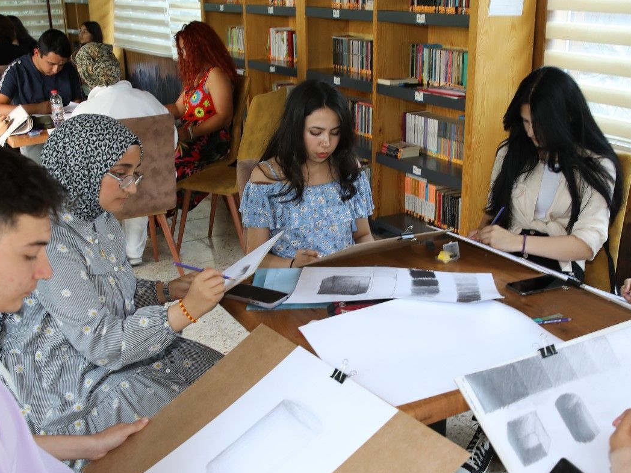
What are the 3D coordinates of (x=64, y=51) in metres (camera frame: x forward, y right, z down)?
(5.45, -1.81, -1.33)

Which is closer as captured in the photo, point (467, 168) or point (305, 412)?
point (305, 412)

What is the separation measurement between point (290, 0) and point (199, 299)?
4024 mm

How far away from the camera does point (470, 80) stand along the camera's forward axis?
3405 millimetres

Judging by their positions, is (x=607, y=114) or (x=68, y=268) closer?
(x=68, y=268)

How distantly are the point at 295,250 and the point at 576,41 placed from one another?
172 centimetres

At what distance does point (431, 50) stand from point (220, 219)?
84.1 inches

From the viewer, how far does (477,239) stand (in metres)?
2.30

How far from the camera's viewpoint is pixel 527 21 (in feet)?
11.4

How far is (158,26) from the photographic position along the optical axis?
25.4 feet

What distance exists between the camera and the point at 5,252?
1.09 metres

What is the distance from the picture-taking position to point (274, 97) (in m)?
4.11

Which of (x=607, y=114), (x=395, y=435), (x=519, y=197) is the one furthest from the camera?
(x=607, y=114)

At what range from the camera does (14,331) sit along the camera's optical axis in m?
1.75

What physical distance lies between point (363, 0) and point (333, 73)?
1.69 ft

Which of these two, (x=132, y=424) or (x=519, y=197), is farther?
(x=519, y=197)

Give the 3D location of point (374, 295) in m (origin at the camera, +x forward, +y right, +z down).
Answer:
(1.77, 0.14, 0.15)

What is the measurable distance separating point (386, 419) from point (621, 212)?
1541 mm

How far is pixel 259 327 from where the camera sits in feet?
4.97

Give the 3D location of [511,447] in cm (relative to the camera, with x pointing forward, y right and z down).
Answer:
(117, 32, 35)

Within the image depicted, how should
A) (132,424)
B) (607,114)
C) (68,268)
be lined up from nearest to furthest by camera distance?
(132,424)
(68,268)
(607,114)

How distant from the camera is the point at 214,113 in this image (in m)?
4.84

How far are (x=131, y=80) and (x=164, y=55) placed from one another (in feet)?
4.77
